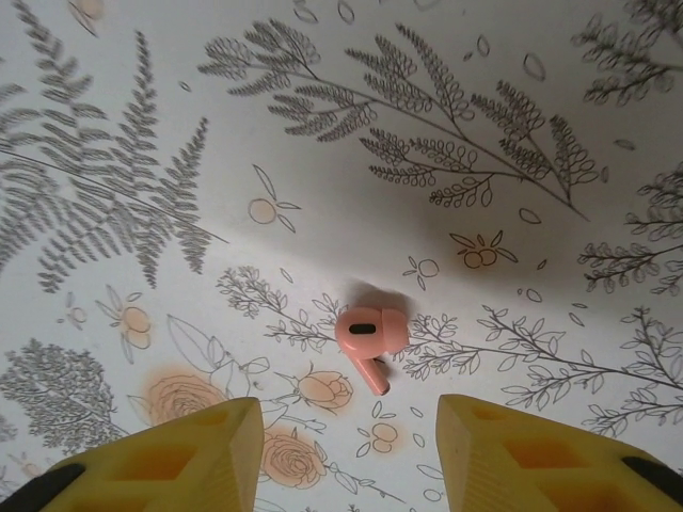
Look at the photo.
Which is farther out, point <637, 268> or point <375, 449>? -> Point <375, 449>.
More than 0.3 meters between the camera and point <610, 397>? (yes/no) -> No.
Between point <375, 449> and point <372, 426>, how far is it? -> 0.011 meters.
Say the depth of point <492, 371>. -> 0.130 meters.
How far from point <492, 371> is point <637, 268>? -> 0.050 meters.
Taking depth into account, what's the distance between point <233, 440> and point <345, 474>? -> 0.101 meters.
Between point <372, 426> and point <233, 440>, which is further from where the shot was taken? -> Point <372, 426>.
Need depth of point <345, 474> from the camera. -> 0.157 meters.
